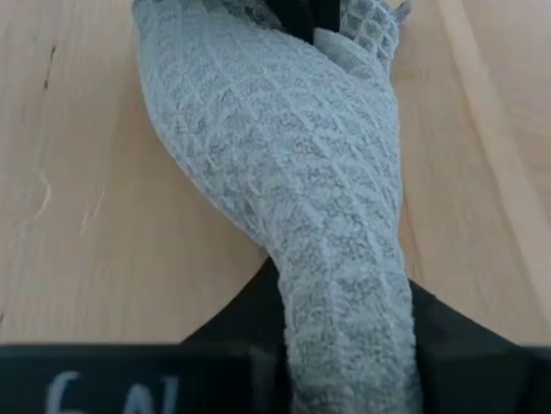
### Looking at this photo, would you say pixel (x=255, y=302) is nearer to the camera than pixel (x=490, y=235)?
Yes.

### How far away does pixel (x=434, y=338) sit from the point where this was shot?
5.9 cm.

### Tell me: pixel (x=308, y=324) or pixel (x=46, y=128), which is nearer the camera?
Pixel (x=308, y=324).

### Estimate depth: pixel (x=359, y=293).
6.4 cm.

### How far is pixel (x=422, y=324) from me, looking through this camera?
6.4 cm.

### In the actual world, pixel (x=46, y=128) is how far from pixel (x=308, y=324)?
10.6 cm.

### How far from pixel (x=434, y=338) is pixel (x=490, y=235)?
6.5 cm.

